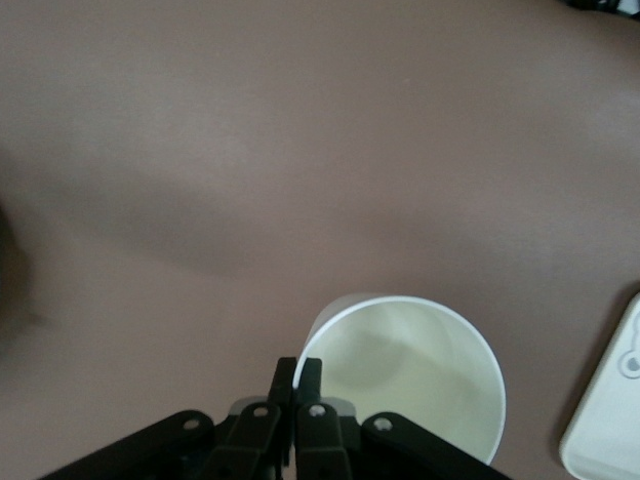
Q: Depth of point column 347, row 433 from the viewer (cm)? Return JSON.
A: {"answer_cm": 11.3}
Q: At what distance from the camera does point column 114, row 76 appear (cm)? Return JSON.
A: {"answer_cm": 37.0}
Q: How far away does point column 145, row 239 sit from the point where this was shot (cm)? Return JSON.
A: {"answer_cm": 39.1}
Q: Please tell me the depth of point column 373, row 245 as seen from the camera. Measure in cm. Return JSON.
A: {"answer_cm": 38.9}
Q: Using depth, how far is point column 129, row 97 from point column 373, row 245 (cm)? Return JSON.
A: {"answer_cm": 27.0}
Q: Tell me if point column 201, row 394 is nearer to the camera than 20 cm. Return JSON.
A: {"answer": false}
